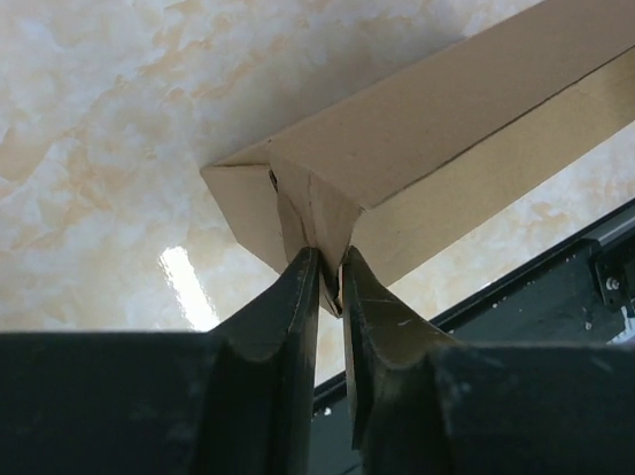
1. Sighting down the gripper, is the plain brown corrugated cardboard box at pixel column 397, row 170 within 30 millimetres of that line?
nope
